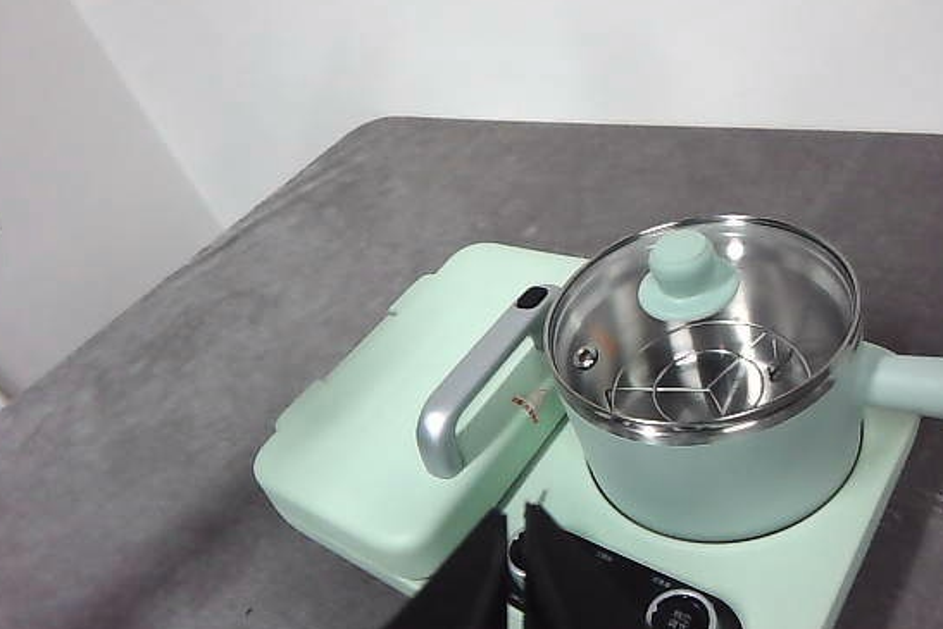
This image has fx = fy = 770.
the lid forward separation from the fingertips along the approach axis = 268 mm.
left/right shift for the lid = 99 mm to the right.
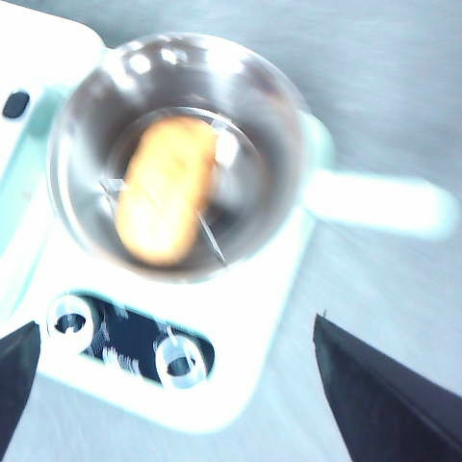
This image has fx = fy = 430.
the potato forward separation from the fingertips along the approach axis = 147 mm.
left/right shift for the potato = 6 mm to the left.
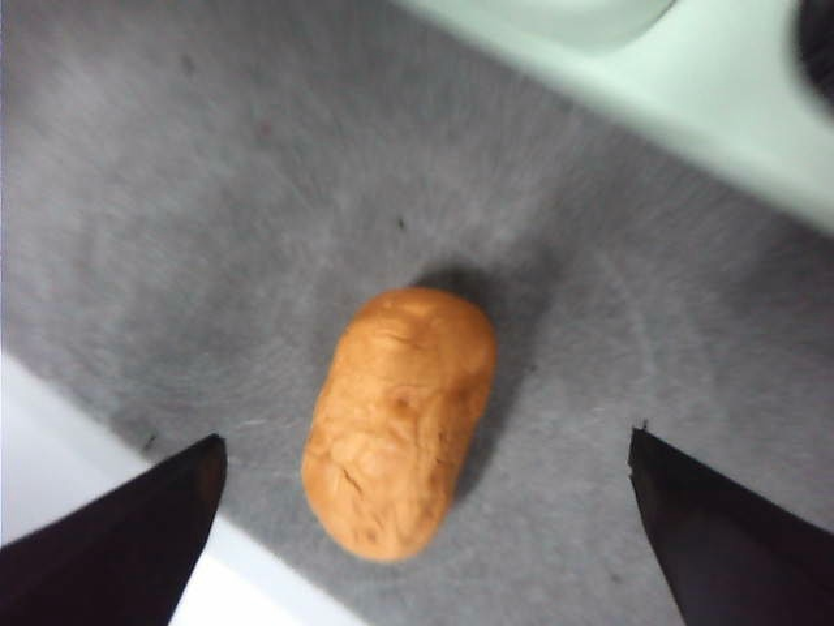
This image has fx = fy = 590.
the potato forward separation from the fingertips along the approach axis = 47 mm.
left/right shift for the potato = 9 mm to the left.
